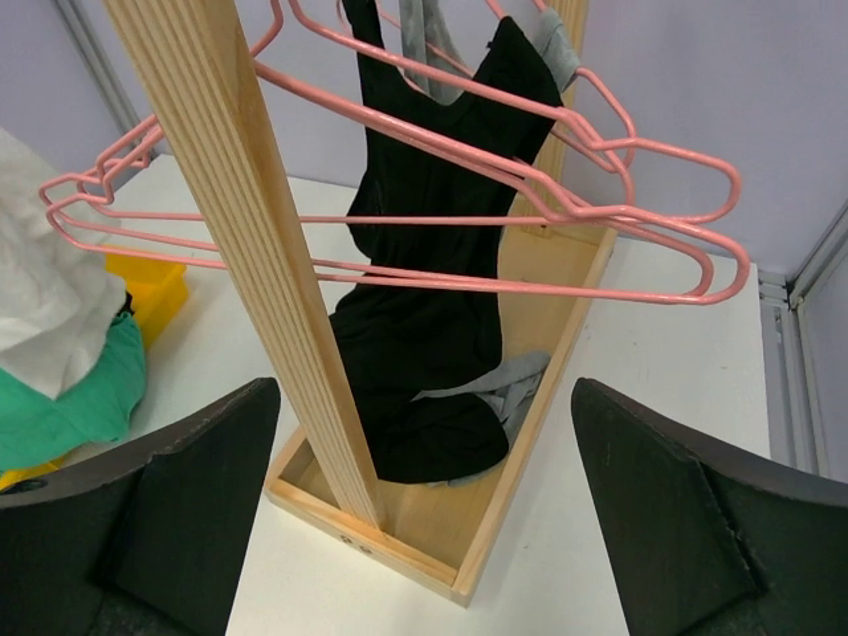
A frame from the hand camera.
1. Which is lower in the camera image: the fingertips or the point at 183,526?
the point at 183,526
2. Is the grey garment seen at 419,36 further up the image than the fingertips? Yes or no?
yes
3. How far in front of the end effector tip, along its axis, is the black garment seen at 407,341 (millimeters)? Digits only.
256
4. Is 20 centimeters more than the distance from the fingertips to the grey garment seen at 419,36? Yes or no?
no
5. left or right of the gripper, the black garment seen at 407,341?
left
